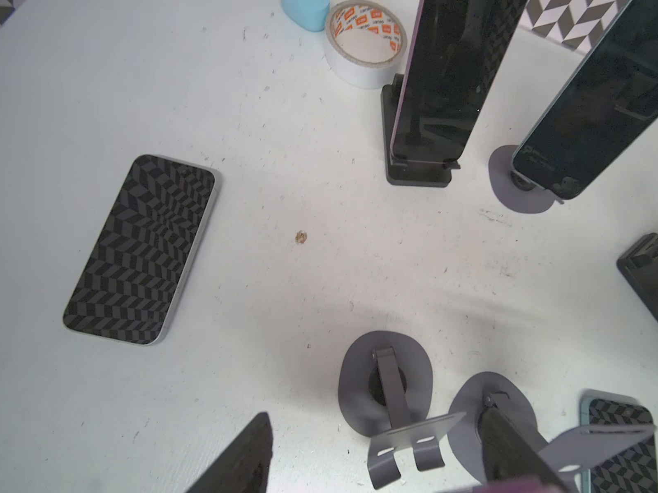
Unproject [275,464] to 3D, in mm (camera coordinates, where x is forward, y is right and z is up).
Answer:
(209, -40, -158)

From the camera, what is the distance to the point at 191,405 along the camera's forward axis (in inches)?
8.77

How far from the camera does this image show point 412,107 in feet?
0.768

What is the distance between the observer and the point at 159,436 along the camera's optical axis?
0.708ft

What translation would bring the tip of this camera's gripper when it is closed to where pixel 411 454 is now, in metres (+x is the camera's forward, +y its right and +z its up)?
(0.122, 0.055, -0.104)

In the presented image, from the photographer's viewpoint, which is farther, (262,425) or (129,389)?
(129,389)

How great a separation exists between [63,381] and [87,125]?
0.210 metres

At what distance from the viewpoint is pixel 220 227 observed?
27.0cm

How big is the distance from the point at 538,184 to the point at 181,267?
33.6cm

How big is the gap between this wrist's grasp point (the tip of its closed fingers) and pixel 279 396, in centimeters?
15.6

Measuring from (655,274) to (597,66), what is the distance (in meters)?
0.234

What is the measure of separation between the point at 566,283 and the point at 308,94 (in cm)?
34.0

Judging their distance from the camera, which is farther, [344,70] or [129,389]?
[344,70]

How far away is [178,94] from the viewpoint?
316mm

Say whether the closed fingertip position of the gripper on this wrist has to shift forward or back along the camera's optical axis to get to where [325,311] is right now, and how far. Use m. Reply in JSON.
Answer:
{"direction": "forward", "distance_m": 0.158}

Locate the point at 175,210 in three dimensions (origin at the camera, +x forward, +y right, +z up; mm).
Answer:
(264, -130, 27)

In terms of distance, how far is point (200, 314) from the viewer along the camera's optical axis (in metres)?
0.245

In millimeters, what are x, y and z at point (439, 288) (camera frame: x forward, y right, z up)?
(257, 111, -39)

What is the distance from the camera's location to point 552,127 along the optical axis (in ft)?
0.734

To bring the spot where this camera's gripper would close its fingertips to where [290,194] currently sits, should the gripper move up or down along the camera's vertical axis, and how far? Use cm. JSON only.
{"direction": "up", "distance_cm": 10.4}

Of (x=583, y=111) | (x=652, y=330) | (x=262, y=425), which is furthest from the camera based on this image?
(x=652, y=330)

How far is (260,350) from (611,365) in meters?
0.344

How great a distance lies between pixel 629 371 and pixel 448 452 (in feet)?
0.700

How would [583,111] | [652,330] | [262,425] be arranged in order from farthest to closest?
[652,330]
[583,111]
[262,425]

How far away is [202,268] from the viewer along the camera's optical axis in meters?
0.258

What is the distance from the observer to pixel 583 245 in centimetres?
27.7

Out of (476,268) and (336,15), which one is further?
(336,15)
